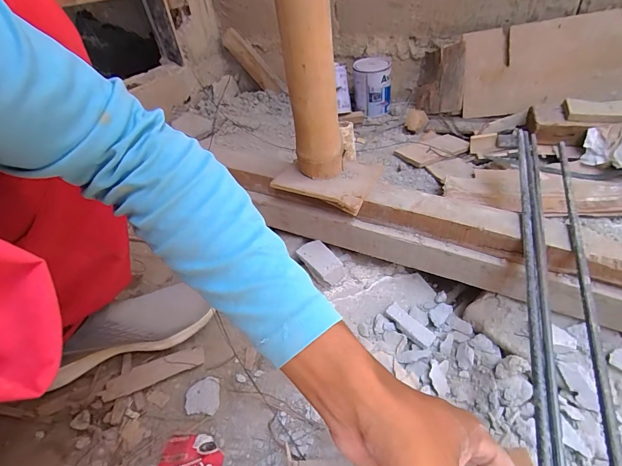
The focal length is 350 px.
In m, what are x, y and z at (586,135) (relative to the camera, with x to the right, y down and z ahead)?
(0.544, -0.192, 0.666)

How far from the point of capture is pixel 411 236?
498 millimetres

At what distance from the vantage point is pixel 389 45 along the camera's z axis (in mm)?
971

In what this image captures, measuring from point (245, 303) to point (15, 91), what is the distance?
6.96 inches

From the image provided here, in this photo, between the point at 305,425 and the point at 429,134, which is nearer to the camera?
the point at 305,425

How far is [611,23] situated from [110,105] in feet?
3.157

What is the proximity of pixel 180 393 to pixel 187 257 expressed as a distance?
34.4 cm

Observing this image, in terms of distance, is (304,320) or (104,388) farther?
(104,388)

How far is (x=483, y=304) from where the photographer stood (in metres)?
0.477

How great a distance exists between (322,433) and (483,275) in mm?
289

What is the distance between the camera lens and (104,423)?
19.43 inches

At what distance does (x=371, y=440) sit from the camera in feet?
0.704

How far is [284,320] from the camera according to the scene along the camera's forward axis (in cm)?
23.9

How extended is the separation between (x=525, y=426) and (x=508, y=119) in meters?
0.669

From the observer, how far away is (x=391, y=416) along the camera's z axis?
0.691 feet

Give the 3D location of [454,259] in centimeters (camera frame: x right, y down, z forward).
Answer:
(19.8, 3.6, 47.4)

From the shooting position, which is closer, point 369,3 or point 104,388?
point 104,388

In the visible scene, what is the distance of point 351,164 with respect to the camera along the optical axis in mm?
599

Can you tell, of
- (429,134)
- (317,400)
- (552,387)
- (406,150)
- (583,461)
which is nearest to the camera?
(317,400)

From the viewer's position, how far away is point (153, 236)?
269mm

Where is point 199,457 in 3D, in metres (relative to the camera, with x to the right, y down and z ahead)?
(-0.132, 0.269, 0.430)

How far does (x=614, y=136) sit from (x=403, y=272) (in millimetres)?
505

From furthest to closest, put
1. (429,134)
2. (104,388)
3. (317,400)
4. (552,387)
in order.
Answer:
1. (429,134)
2. (104,388)
3. (552,387)
4. (317,400)
